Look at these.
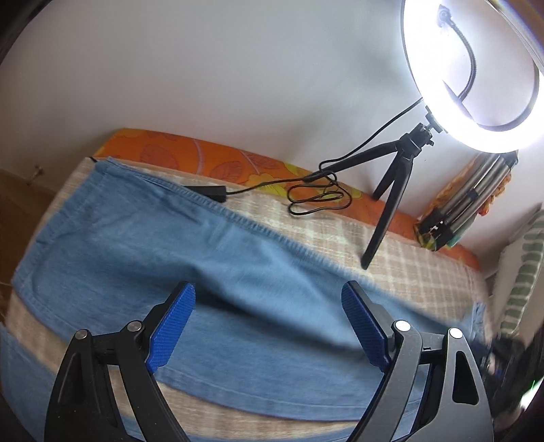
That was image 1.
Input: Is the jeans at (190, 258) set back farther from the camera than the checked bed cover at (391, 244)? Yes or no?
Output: No.
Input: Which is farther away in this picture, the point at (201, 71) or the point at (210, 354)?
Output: point at (201, 71)
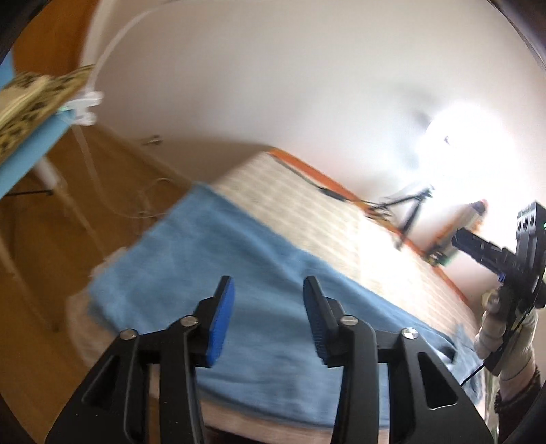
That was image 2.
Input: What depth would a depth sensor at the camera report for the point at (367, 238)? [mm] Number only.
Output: 454
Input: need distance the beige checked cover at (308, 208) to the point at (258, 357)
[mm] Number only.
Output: 306
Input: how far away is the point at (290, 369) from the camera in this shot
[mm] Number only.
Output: 184
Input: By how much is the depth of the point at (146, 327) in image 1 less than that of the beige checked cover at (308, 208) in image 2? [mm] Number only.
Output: 357
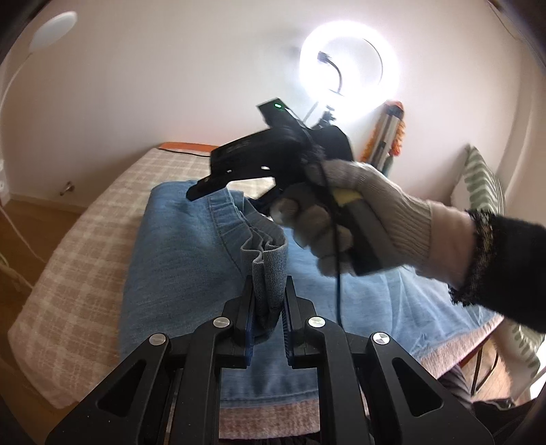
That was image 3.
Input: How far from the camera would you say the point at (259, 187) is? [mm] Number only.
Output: 411
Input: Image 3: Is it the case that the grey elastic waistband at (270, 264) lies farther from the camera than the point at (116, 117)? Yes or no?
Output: No.
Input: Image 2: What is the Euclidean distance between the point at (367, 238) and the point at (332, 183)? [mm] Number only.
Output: 219
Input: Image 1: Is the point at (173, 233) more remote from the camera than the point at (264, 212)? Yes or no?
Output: No.
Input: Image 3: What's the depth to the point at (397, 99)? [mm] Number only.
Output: 529
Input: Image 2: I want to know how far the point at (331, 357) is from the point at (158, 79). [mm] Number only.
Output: 927
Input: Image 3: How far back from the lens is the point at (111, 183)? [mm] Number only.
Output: 600
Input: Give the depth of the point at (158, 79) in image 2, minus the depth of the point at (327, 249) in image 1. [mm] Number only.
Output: 328
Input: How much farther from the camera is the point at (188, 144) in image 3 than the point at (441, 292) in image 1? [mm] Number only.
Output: 270
